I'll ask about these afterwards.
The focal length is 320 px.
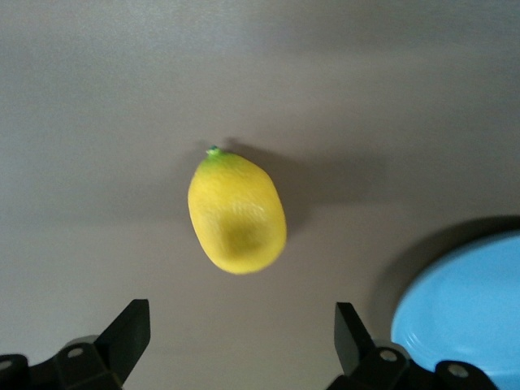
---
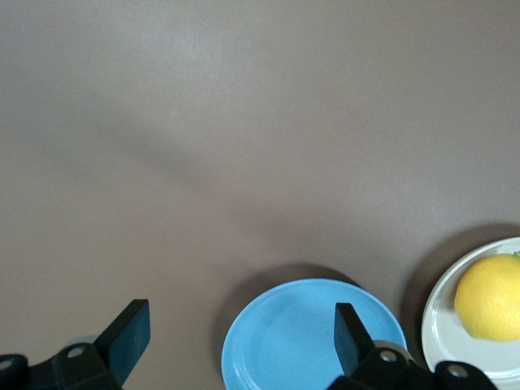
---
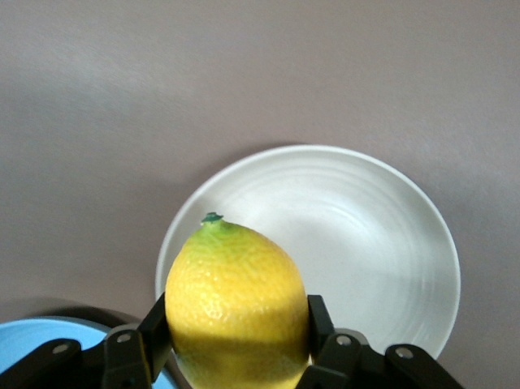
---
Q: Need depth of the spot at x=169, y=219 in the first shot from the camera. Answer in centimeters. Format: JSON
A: {"value_cm": 26.6}
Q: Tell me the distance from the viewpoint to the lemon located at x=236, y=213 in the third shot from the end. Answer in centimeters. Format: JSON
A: {"value_cm": 19.0}
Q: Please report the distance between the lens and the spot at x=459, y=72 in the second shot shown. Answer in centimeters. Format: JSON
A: {"value_cm": 30.4}
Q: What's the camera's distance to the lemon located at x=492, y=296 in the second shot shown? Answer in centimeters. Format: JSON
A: {"value_cm": 28.1}
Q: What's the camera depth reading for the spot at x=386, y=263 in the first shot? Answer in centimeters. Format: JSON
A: {"value_cm": 26.8}
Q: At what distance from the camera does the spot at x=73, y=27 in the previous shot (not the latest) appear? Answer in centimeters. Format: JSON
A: {"value_cm": 30.1}
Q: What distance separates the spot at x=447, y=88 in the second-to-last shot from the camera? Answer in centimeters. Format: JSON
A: {"value_cm": 30.7}
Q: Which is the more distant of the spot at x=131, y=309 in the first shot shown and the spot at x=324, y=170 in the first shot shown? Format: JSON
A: {"value": "spot at x=324, y=170 in the first shot shown"}
